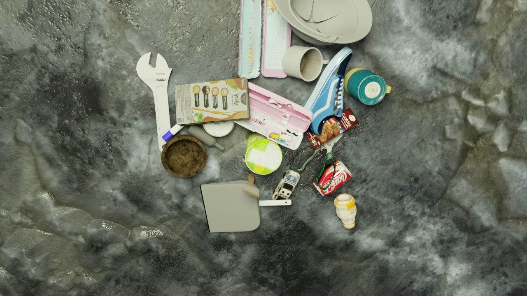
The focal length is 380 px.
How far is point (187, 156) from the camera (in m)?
1.002
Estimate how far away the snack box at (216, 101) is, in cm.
95.6
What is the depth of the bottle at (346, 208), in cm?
116.5
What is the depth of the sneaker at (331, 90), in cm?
99.5
